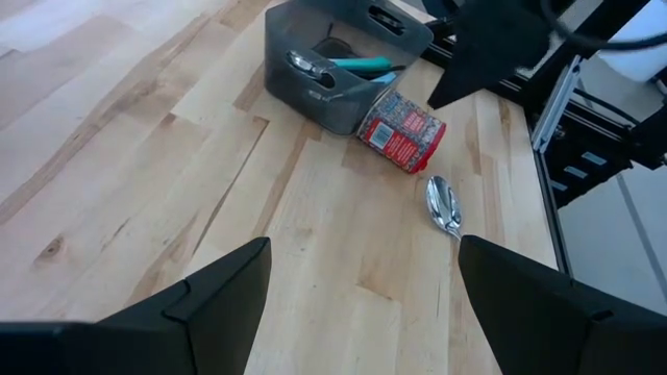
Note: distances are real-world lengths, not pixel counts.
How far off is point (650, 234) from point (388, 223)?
2582 mm

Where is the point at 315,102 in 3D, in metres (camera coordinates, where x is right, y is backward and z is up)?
(-0.023, -0.362, 0.094)

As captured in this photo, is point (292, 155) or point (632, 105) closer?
point (292, 155)

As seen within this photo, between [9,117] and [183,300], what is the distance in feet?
1.046

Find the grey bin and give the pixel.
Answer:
[344, 57]

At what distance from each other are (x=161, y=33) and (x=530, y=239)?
49.0 centimetres

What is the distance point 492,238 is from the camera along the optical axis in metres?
0.375

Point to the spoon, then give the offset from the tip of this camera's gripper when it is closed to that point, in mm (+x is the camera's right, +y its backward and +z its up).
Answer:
(444, 206), offset (105, -251, 2)

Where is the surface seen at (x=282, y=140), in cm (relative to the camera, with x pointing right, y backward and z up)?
(-5.6, -35.2, 5.3)

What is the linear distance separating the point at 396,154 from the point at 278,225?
160 mm

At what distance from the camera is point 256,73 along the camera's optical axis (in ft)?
1.307

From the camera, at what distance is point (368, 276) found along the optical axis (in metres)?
0.296

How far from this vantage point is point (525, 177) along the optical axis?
465mm

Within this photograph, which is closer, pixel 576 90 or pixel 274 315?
pixel 274 315

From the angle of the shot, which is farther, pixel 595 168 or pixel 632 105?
pixel 632 105

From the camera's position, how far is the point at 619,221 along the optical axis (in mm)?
2052

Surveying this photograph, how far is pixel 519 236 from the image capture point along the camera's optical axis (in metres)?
0.391

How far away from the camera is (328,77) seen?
337mm

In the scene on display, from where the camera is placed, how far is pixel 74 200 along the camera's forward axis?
249 mm
